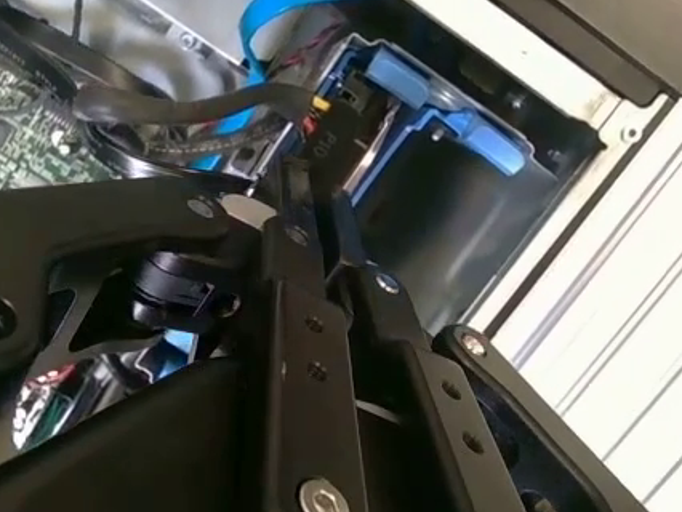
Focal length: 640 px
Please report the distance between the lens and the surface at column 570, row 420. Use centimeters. Maybe 37.4cm.
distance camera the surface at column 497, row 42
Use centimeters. The camera is 15.2cm from the surface at column 497, row 42.
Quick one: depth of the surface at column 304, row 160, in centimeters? The camera is 17.2cm from the surface at column 304, row 160.
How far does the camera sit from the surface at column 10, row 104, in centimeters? Roughly 28.5cm.
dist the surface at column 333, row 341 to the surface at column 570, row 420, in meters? Straight line: 0.318m.
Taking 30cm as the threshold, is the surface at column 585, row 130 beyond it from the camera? no
